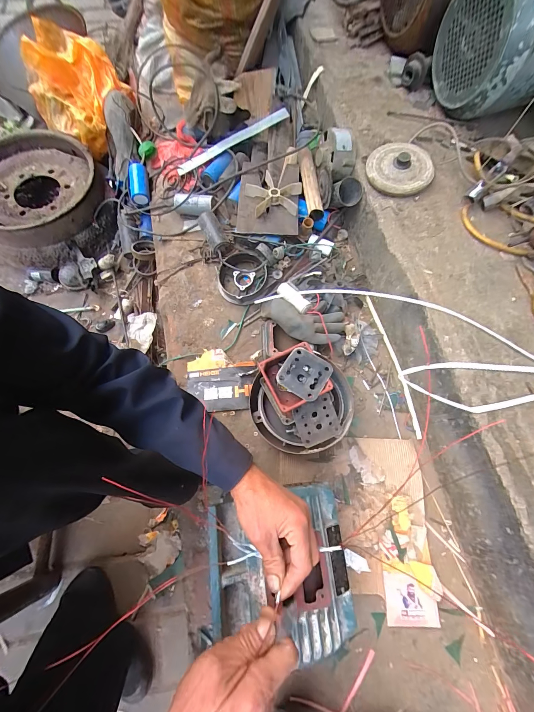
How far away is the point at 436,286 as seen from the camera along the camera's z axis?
56.6 cm

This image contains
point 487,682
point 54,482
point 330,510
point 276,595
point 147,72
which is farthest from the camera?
point 147,72

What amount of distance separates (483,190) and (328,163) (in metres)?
0.341

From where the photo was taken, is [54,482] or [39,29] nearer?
[54,482]

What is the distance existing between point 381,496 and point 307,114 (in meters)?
1.081

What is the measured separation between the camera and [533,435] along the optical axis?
1.525ft

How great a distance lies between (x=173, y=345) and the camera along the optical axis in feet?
2.410

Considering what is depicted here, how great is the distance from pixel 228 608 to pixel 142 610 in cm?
42.4

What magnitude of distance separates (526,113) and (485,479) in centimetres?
74.0

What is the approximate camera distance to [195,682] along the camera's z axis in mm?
250

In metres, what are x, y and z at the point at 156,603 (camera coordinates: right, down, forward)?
(-0.252, 0.562, 0.650)

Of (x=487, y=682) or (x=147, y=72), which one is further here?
(x=147, y=72)

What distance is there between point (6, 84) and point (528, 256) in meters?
1.752

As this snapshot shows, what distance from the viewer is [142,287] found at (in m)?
0.951

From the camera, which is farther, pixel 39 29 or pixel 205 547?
pixel 39 29

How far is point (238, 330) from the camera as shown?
0.726 metres

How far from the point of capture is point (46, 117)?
1.030m

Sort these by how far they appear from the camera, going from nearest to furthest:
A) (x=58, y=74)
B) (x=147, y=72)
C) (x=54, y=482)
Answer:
(x=54, y=482)
(x=58, y=74)
(x=147, y=72)

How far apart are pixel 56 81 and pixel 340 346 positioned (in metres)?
1.277

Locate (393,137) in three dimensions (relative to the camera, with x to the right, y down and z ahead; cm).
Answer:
(30.3, -52.4, 71.7)

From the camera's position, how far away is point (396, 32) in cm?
74.3

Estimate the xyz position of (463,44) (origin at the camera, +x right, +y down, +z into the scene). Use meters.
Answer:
(0.400, -0.634, 0.615)

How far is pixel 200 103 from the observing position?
32.64 inches
